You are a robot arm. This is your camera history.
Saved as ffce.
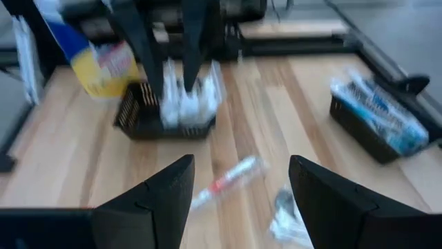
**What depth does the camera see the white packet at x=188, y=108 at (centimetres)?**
34.8 cm.

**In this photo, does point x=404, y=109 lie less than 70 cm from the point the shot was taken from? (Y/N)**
Y.

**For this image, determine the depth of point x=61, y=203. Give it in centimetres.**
30.9 cm.

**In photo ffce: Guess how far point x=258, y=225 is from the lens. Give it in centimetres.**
30.2 cm.

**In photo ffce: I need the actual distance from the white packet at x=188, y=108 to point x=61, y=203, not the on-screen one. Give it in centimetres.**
22.2 cm.

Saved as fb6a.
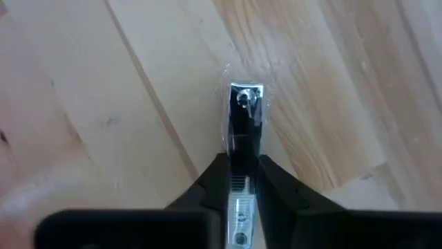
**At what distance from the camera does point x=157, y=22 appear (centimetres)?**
9.5 cm.

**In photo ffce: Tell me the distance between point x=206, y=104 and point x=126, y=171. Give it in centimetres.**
16.1 cm.

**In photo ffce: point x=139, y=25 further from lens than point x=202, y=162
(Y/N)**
N.

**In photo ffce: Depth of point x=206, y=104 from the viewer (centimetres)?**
35.2 cm.

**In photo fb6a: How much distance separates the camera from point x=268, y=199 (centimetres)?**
7.9 cm.

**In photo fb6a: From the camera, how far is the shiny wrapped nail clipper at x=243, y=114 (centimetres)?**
9.3 cm.

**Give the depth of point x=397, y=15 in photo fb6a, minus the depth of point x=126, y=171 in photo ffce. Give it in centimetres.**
-24.8 cm.

